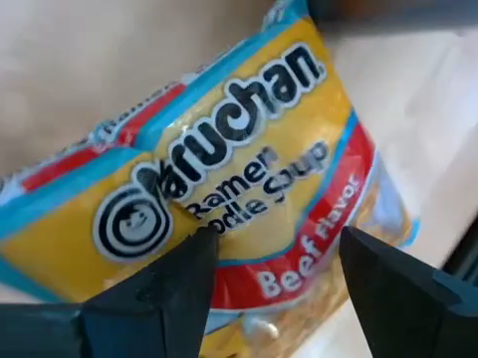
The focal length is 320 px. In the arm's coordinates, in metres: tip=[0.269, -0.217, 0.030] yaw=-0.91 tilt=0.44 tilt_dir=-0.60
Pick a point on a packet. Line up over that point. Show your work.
Packet: pixel (239, 154)
Spot straight below the gripper: (277, 238)
Offset right in the image ≈ -0.016 m
Offset up in the image ≈ 0.030 m
Image right, in the arm's axes = (cos(yaw), sin(yaw)) = (cos(-0.91), sin(-0.91)) = (0.614, -0.790)
Image up, in the arm's axes = (-sin(yaw), cos(yaw)) = (0.790, 0.614)
Move = offset right · image right + offset up · image up = -0.016 · (0.614, -0.790) + 0.030 · (0.790, 0.614) = (0.014, 0.031) m
Target = tip + move = (0.269, -0.217) + (0.014, 0.031) = (0.283, -0.186) m
Distance to move = √(0.014² + 0.031²) = 0.034 m
Lined up to begin with (within 0.02 m)? 0.034 ≥ 0.02, so no
